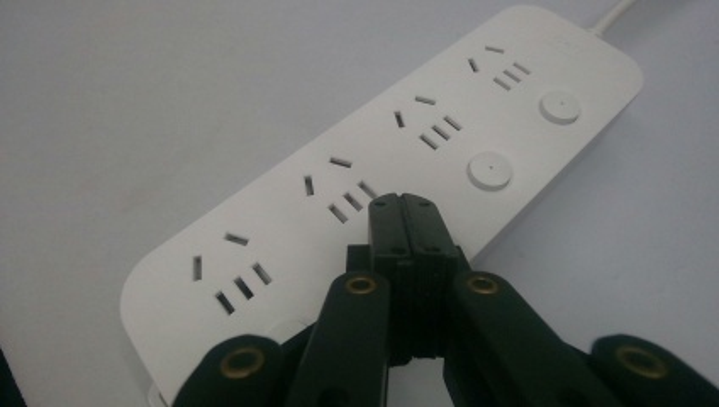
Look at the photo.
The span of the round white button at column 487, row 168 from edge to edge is 14 mm.
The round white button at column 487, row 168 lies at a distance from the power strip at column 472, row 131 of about 17 mm.
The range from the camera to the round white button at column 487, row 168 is 124 mm.
